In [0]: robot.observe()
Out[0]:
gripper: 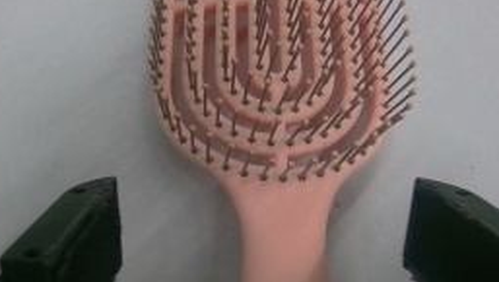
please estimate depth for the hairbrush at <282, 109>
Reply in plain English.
The range from the camera to the hairbrush at <282, 109> is 0.119 metres.
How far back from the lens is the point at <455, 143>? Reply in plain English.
The range from the camera to the point at <455, 143> is 0.138 metres.
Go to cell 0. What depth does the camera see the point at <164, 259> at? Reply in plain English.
The distance between the lens and the point at <164, 259> is 0.121 metres.
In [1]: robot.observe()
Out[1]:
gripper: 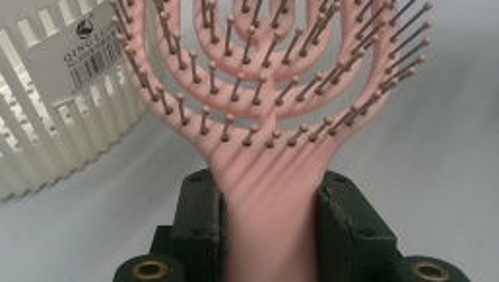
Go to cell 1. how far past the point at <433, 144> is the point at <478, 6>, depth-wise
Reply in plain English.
How much farther the point at <478, 6> is than the point at <433, 144> from the camera: 0.079 metres.
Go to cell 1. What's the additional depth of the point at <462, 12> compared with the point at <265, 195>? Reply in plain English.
How much farther the point at <462, 12> is than the point at <265, 195> from the camera: 0.204 metres.
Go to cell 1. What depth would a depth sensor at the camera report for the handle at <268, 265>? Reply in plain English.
The distance between the lens and the handle at <268, 265> is 0.087 metres.
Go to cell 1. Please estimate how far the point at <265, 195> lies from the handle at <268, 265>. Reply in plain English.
Taking depth into account, the point at <265, 195> and the handle at <268, 265> are 0.015 metres apart.
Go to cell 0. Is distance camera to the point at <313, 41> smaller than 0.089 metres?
no
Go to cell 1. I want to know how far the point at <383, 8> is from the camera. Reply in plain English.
As far as I can tell, the point at <383, 8> is 0.091 metres from the camera.
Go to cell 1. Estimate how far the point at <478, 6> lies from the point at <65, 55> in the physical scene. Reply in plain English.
The real-world distance between the point at <65, 55> and the point at <478, 6> is approximately 0.268 metres.
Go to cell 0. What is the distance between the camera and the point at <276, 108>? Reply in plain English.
The distance from the camera to the point at <276, 108> is 0.118 metres.
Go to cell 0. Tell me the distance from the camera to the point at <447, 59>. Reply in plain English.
The point at <447, 59> has a depth from the camera of 0.147 metres.
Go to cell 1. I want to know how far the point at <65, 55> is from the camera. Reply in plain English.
Seen from the camera, the point at <65, 55> lies at a depth of 0.160 metres.
